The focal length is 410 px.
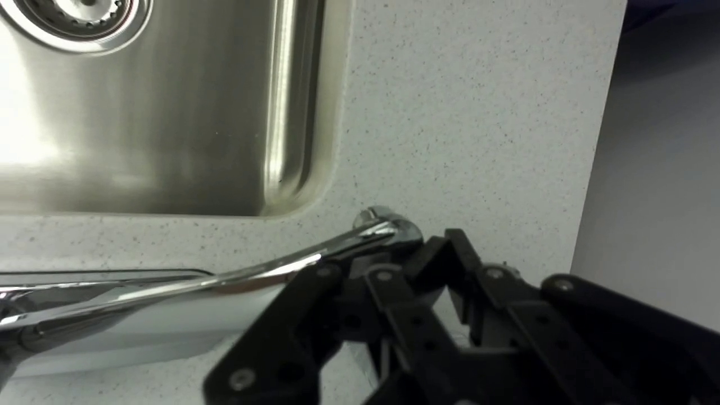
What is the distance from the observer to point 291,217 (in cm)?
28.6

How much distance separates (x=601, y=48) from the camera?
356 mm

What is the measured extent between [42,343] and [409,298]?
0.597 ft

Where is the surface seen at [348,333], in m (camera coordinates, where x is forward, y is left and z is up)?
(0.111, 0.003, -0.035)

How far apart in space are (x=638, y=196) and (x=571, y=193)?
31.6 centimetres

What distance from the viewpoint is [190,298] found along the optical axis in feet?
0.56

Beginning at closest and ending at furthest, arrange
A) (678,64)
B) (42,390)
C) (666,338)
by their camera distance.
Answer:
(666,338)
(42,390)
(678,64)

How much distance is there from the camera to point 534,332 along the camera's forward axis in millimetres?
93

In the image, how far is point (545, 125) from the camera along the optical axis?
354mm

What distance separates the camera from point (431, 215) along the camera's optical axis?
0.33m

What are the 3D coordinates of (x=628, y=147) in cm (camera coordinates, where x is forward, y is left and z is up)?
(64.1, -41.3, 8.7)

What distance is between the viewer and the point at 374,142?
29.8 cm

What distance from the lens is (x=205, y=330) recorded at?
6.79 inches

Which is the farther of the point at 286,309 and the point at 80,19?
the point at 80,19

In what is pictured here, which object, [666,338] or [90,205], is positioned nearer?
[666,338]

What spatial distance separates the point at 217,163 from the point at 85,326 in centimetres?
23.4

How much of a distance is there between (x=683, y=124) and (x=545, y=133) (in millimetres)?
373

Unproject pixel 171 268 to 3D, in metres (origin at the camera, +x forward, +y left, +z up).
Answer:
(0.262, 0.120, -0.041)

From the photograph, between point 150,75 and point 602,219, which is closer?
point 150,75

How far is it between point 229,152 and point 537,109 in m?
0.28

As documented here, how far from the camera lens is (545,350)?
0.09 m

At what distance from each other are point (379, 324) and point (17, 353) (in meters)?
0.19

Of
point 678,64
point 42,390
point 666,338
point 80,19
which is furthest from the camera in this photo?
point 678,64
